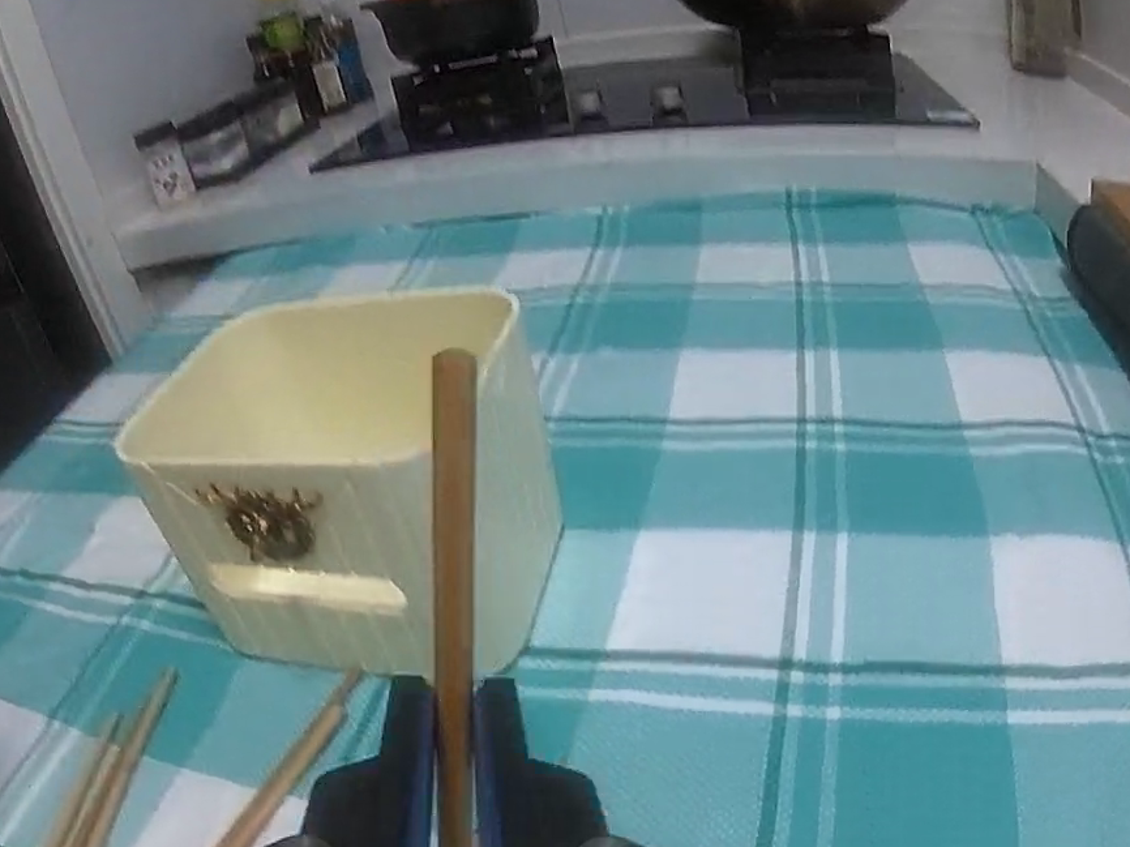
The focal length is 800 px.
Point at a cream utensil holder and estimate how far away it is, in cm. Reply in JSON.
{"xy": [299, 540], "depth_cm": 30.7}
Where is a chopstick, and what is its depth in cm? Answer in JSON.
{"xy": [313, 747], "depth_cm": 32.7}
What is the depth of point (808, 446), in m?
0.408
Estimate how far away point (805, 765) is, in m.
0.269
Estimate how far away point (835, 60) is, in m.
0.748
